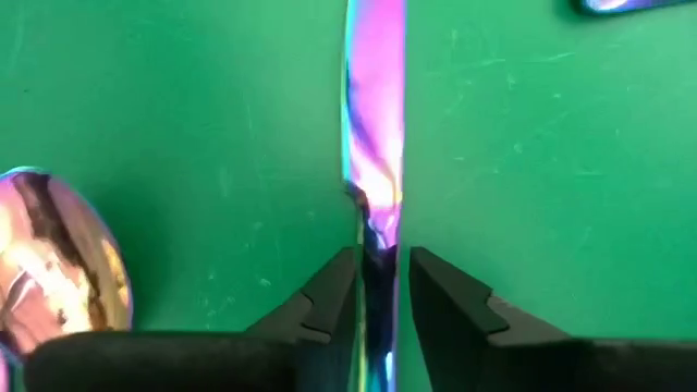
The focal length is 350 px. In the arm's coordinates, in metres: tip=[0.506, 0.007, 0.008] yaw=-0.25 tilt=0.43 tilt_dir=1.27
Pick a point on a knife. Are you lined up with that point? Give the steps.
Knife: at (375, 130)
Going straight down, the gripper lands at: (385, 257)
Gap right in the picture ~ -0.004 m
Gap up in the picture ~ 0.039 m
Picture right, in the arm's axes = (cos(yaw), sin(yaw)) = (cos(-0.25), sin(-0.25)) = (0.969, -0.247)
Picture up, in the arm's axes = (-sin(yaw), cos(yaw)) = (0.247, 0.969)
Move = gap right * picture right + gap up * picture up = -0.004 * (0.969, -0.247) + 0.039 * (0.247, 0.969) = (0.006, 0.039) m
Goal = tip + move = (0.506, 0.007) + (0.006, 0.039) = (0.512, 0.046) m
Distance to move = sqrt(0.006**2 + 0.039**2) = 0.039 m
Lined up (within 0.02 m)? 0.039 >= 0.02, so no
